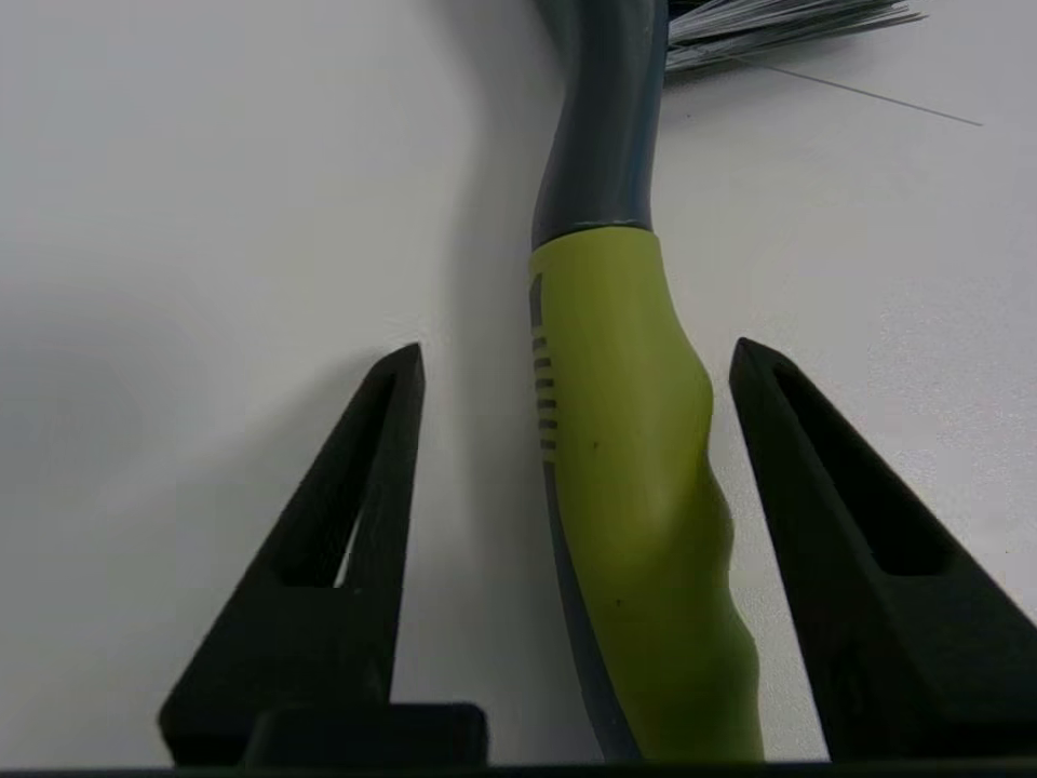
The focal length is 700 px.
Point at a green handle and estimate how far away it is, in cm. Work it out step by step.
Position in the image: (624, 396)
Opposite edges: (559, 513), (718, 486)
Size in the image = √((718 − 559)² + (513 − 486)²) = 161 px
Actual size ≈ 2.6 cm
Depth = focal length × actual size / size in the image = 700 × 2.6 / 161 = 11.3 cm
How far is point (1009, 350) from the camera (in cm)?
14.6
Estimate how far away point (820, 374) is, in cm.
14.3
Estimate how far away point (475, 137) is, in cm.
14.8
